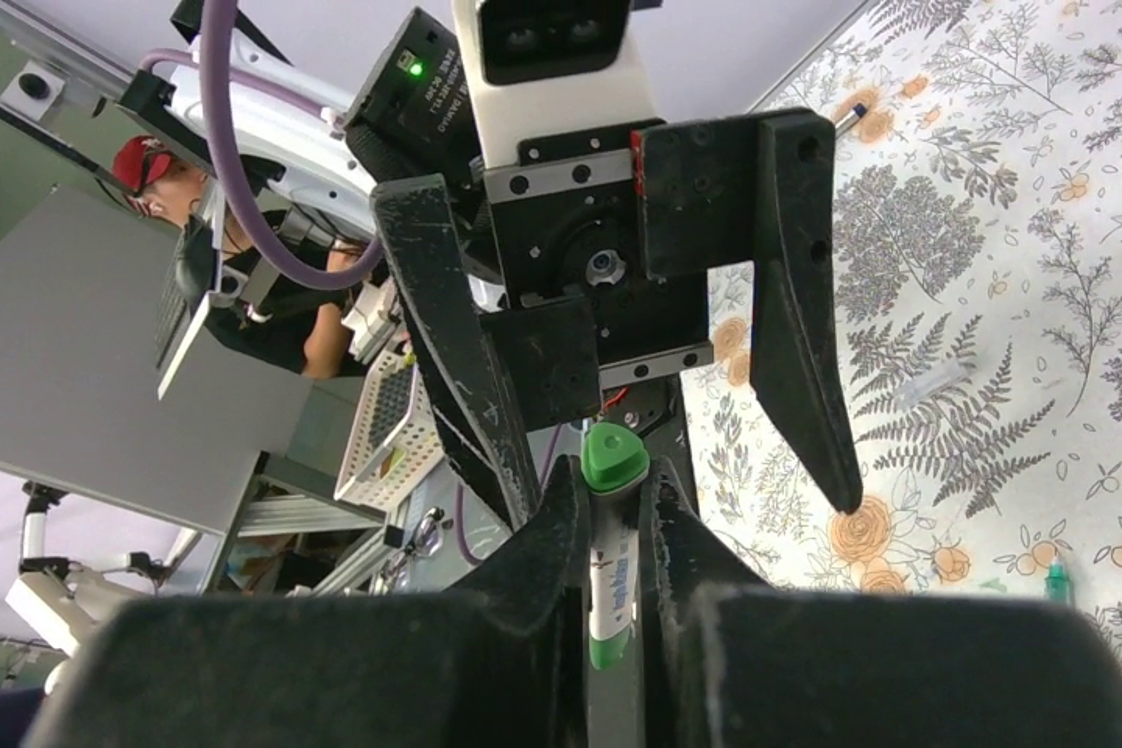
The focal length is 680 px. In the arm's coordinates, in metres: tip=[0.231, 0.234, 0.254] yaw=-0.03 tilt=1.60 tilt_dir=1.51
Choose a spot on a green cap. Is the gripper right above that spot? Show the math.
Green cap: at (616, 458)
Where the gripper would land: (1073, 700)
Gap right in the picture ≈ 0.015 m, after correcting for the viewing angle (in raw pixels, the point is left of the landing spot)
Gap up in the picture ≈ -0.014 m, after correcting for the viewing angle (in raw pixels, the point is above the landing spot)
Picture right, in the arm's axes = (cos(yaw), sin(yaw)) = (cos(-0.03), sin(-0.03)) = (1.000, -0.030)
Picture up, in the arm's axes = (-sin(yaw), cos(yaw)) = (0.030, 1.000)
Move = gap right × picture right + gap up × picture up = 0.015 × (1.000, -0.030) + (-0.014) × (0.030, 1.000) = (0.015, -0.014) m
New position = tip + move = (0.231, 0.234) + (0.015, -0.014) = (0.246, 0.220) m
Distance to move = √(0.015² + (-0.014)²) = 0.021 m
Lined up (within 0.02 m)? 0.021 ≥ 0.02, so no
